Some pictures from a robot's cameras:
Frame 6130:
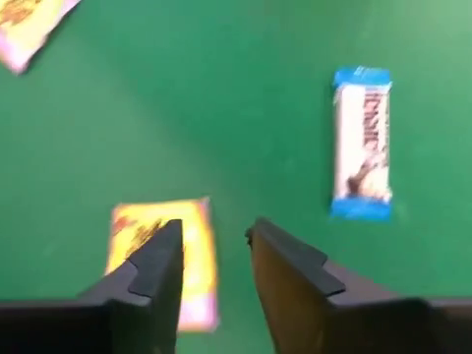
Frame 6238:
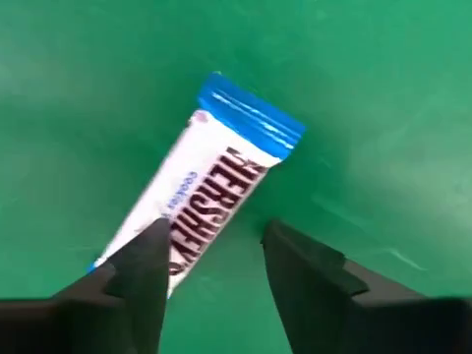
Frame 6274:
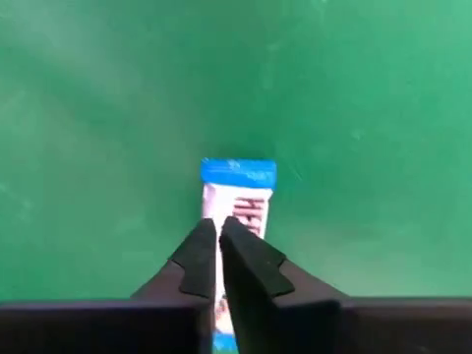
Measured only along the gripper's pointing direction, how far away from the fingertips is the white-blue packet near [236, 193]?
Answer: 36 millimetres
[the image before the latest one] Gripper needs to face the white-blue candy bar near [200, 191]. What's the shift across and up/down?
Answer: left: 7 millimetres, up: 18 millimetres
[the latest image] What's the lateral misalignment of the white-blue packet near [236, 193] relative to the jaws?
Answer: right: 10 millimetres
